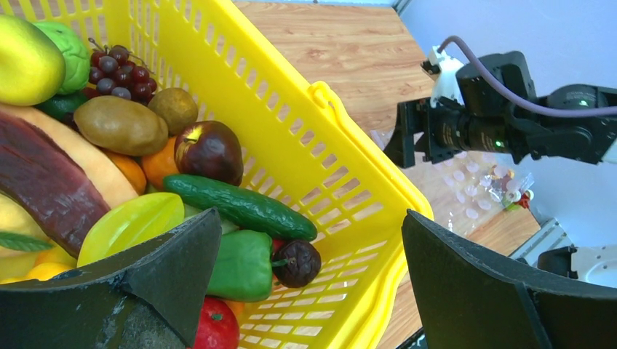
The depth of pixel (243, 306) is 0.359 meters.
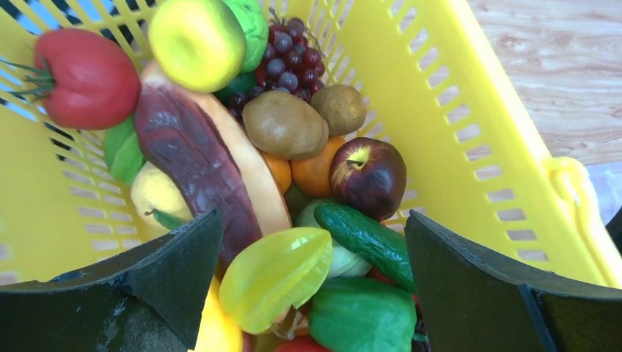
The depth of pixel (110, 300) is 0.066 meters.
